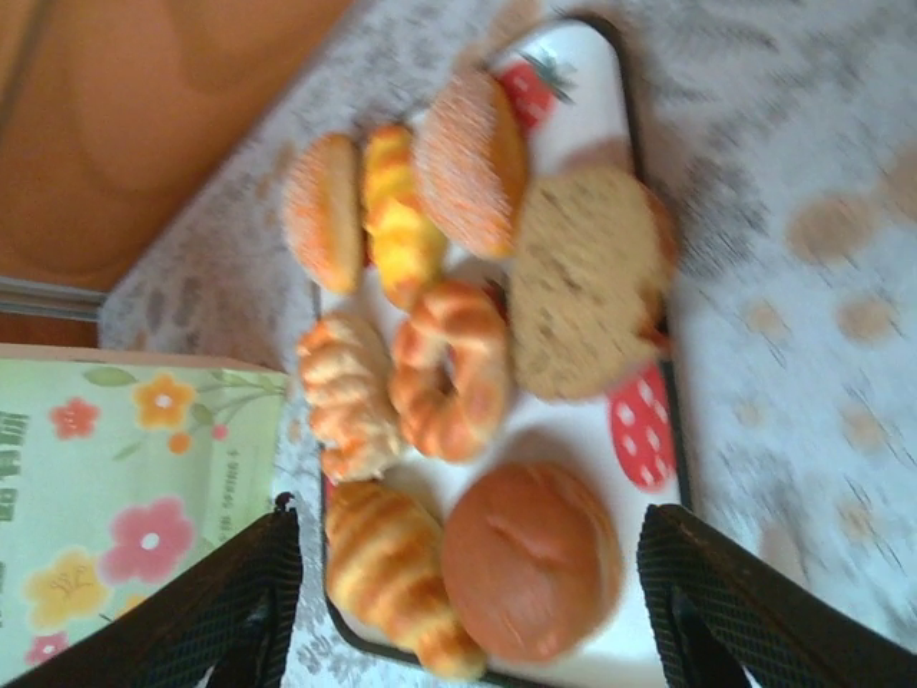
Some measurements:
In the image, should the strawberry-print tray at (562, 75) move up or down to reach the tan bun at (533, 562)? down
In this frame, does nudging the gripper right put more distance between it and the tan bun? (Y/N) N
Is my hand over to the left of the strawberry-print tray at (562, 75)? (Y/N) Y
